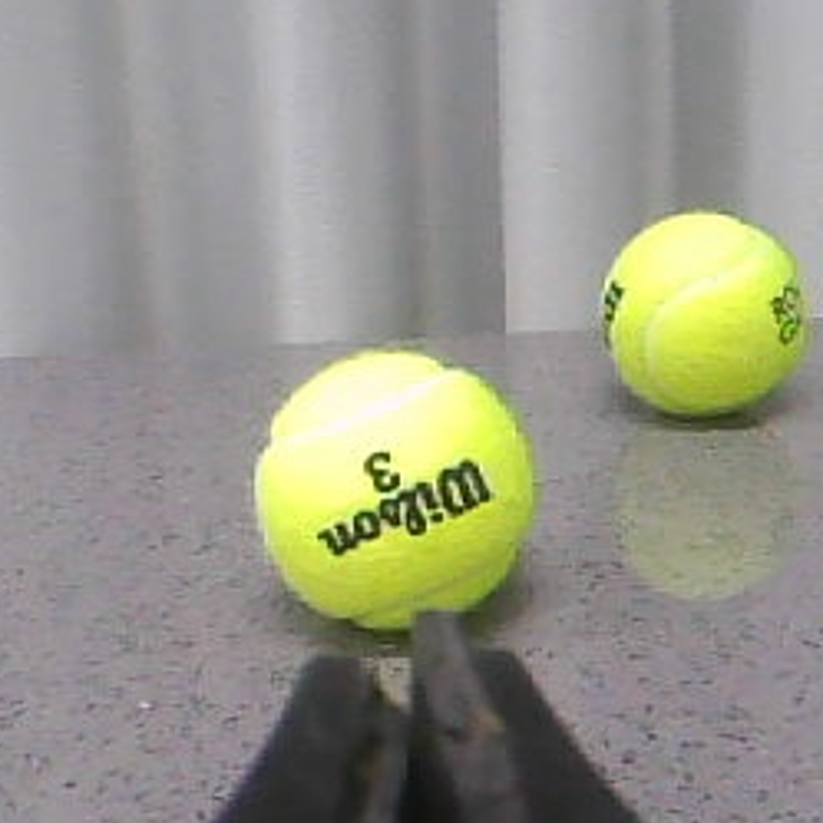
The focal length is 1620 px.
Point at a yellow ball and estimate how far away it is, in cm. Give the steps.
Location: (394, 464)
Edge pixels: (259, 520), (532, 452)
Size in the image = sqrt((532 - 259)**2 + (520 - 452)**2) = 281 px
Physical size ~ 6.8 cm
Depth = focal length * physical size / size in the image = 1620 * 6.8 / 281 = 39.2 cm
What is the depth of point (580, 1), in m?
0.64
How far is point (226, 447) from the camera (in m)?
0.56
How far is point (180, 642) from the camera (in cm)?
40.5
